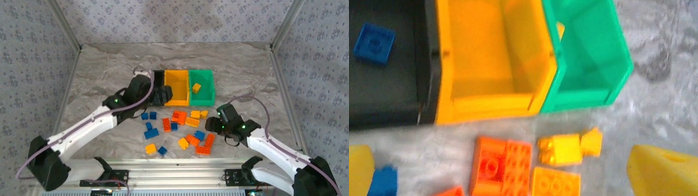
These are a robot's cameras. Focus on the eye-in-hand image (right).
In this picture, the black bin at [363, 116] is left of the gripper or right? Left
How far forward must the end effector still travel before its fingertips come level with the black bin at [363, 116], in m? 0.108 m
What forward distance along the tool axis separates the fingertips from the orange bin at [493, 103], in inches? 6.1 in
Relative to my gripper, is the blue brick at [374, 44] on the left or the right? Left
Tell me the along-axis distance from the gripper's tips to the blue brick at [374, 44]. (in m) 0.173 m
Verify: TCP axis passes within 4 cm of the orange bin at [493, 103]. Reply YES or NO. NO
